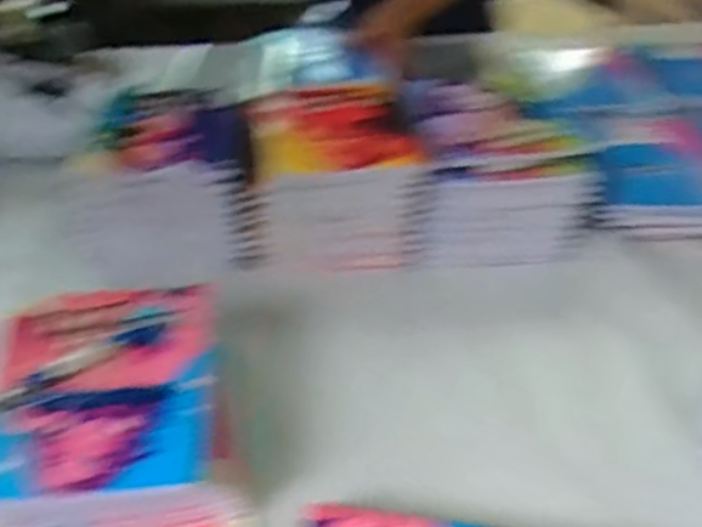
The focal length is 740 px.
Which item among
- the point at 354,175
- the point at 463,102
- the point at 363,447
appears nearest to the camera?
the point at 363,447

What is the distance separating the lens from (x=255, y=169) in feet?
2.283

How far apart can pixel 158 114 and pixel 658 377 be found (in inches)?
21.72

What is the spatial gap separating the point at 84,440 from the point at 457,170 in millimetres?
406

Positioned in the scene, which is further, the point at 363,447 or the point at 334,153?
the point at 334,153

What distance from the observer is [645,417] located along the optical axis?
0.559 m

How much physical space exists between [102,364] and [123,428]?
0.182 feet

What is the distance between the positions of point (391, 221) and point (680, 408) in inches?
12.00

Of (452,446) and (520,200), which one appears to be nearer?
(452,446)

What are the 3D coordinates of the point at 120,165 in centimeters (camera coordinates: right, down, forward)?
(-22.8, -9.7, 72.8)

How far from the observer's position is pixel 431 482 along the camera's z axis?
0.531 m

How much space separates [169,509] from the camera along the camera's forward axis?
486 millimetres

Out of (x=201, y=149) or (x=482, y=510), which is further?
(x=201, y=149)

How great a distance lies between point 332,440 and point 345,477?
2.9 cm

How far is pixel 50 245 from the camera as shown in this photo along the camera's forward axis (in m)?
0.758

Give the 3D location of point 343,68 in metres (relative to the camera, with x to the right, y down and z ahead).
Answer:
(-0.013, -0.330, 1.245)

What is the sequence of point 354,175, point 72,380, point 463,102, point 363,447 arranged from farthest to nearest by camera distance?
1. point 463,102
2. point 354,175
3. point 363,447
4. point 72,380

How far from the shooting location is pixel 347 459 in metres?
0.536

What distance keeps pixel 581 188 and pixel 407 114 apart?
19.9 cm

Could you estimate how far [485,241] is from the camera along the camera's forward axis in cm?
72.3

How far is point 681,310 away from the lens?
0.667 m

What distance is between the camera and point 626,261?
0.720 metres

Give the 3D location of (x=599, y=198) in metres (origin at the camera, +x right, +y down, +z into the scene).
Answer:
(0.239, -0.063, 0.708)
